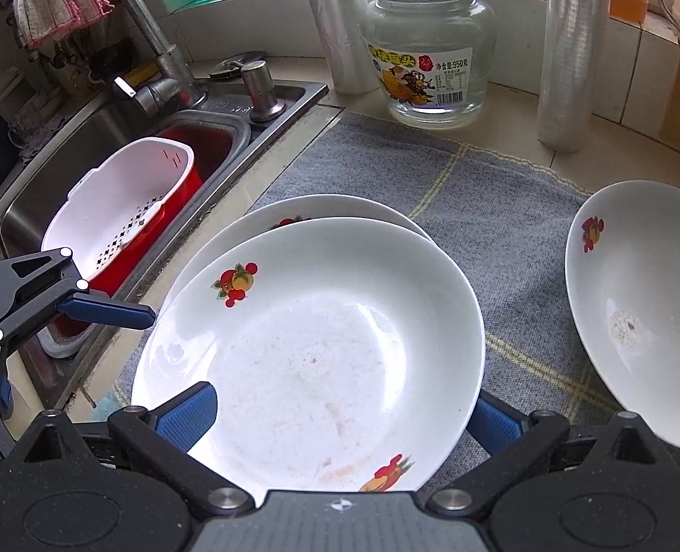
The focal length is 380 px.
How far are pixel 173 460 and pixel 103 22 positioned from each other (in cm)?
85.8

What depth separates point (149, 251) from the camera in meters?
0.309

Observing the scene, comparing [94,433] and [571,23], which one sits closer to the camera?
[94,433]

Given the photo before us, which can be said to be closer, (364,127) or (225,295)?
(225,295)

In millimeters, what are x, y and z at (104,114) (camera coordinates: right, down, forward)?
(-513, -362, 668)

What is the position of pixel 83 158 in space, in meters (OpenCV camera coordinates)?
(-0.553, -0.264, 0.663)

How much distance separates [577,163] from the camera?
0.865ft

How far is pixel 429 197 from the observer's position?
0.270 m

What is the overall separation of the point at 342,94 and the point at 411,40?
142mm

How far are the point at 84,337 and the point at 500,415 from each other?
339 mm

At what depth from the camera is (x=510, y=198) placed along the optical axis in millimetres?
254

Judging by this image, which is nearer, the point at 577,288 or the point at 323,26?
the point at 577,288

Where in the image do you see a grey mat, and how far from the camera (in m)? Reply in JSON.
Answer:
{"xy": [502, 215], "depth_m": 0.248}

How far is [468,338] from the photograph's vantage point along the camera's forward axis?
0.132 meters

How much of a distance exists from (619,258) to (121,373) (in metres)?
0.360

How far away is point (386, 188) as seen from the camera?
283 mm

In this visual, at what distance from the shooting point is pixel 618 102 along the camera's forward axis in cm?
26.4

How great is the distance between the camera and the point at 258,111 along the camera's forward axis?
39.2 cm
